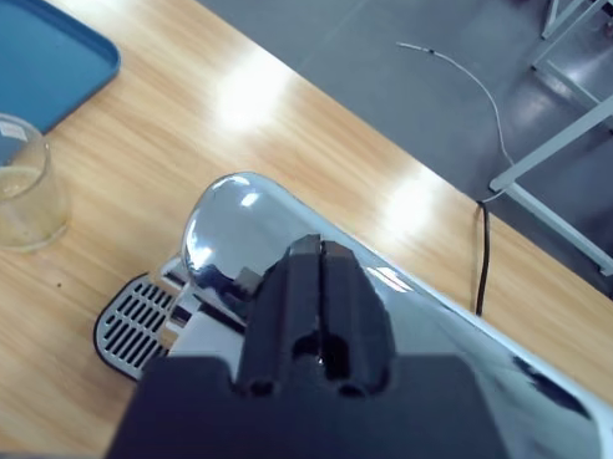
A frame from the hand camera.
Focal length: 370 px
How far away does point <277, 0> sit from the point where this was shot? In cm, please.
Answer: 178.5 cm
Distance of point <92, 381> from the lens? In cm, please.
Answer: 26.3 cm
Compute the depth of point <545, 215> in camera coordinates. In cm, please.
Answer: 171.1 cm
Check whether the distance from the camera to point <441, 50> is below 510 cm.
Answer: yes
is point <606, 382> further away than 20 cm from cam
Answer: yes
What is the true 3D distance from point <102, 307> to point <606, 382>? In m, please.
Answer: 0.573 m
